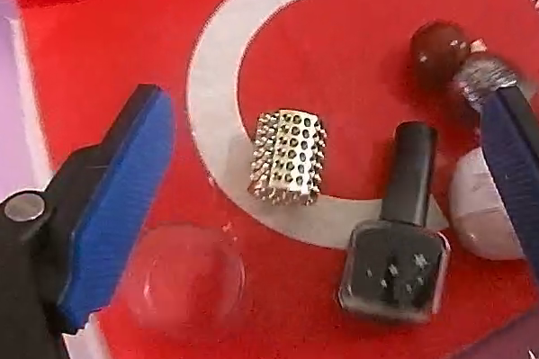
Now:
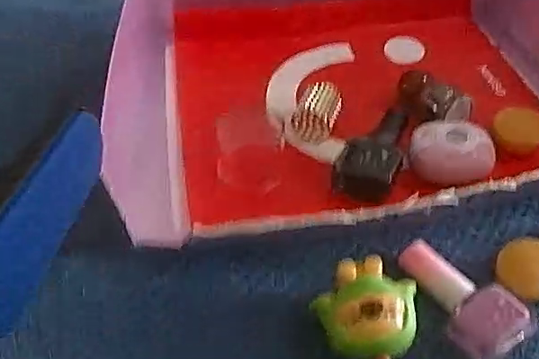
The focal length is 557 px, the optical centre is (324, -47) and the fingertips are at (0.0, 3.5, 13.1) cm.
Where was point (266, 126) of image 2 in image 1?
[202, 172]
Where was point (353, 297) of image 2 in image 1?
out of view
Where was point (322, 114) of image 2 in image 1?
[296, 179]
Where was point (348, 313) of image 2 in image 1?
out of view
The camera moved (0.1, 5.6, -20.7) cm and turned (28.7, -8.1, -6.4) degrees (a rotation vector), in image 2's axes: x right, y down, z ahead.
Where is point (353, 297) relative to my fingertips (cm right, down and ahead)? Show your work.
Match in image 1: out of view, so can't triangulate
Estimated depth ≈ 19.9 cm
Right of the camera ≈ 1.2 cm
Down from the camera ≈ 14.3 cm
From the fingertips = (right, down, depth) - fingertips = (1.2, 14.3, 19.9) - (0.0, 3.5, 13.1) = (1.2, 10.8, 6.8) cm
Between the fingers? no
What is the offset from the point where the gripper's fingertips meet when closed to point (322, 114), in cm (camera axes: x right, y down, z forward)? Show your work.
Match in image 1: (296, 179)
Lens distortion: significant, but it mostly cancels in the depth
With the camera's turn undone = (296, 179) rotated by (-28.7, 8.1, 6.4) degrees = (325, 632)
Disparity in y = 632 - 114 = 518 px
Pixels from centre = 632 - (-47) = 679 px
Depth = (focal length · move down - pixels from centre · move ahead) / disparity = (557 · 5.6 - 679 · (-20.7)) / 518 = (3119.2 - (-14055.3)) / 518 = 17174.5 / 518 = 33.2 cm
Right of the camera ≈ -0.1 cm
Down from the camera ≈ 9.9 cm
From the fingertips = (right, down, depth) - fingertips = (-0.1, 9.9, 33.2) - (0.0, 3.5, 13.1) = (-0.1, 6.4, 20.1) cm
Between the fingers? no
